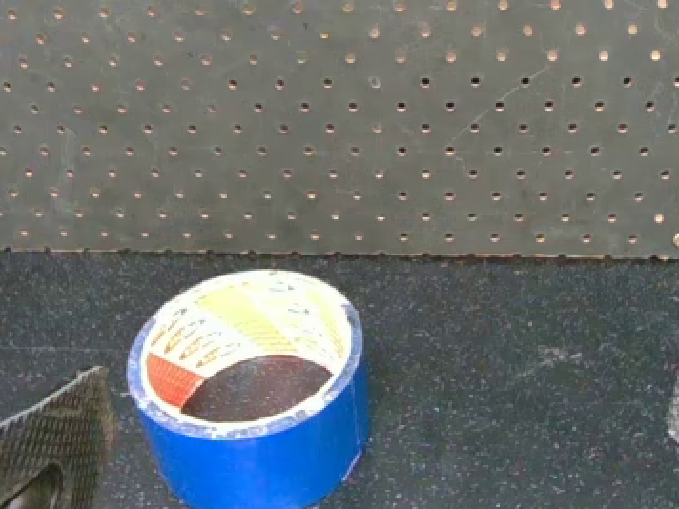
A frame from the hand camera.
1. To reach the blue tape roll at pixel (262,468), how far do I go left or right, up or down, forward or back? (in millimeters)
left 47 mm, down 119 mm, forward 71 mm
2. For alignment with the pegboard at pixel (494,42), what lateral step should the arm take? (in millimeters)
right 48 mm
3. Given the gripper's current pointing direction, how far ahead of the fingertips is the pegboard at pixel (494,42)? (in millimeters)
241 mm
